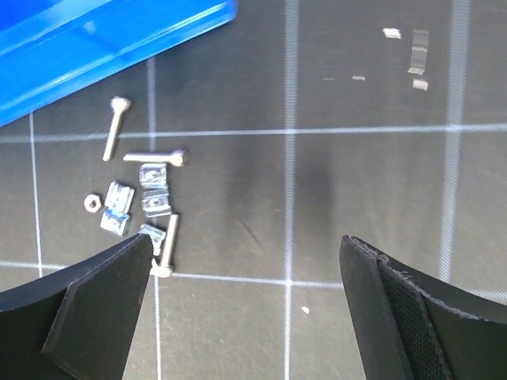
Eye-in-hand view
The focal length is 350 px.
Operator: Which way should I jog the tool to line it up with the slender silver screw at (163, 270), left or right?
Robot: left
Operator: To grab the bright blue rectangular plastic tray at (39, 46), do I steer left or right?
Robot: left
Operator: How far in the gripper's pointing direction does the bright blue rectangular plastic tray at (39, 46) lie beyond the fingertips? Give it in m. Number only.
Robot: 0.114
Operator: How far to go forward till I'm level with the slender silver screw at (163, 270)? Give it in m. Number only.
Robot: 0.050
